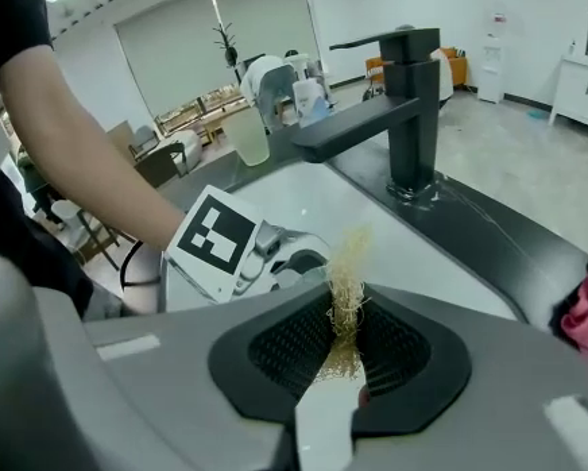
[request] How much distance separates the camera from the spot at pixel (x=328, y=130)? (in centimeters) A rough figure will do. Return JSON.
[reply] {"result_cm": 13}
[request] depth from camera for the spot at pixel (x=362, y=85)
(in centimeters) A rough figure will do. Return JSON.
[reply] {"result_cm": 295}
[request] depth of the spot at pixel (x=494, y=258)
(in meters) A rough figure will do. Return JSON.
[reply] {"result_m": 0.14}
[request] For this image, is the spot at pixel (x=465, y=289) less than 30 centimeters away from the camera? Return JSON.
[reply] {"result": true}
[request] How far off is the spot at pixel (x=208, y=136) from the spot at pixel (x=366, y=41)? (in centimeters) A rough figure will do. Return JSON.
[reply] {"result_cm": 336}
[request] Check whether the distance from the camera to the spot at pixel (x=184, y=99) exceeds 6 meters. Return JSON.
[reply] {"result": false}
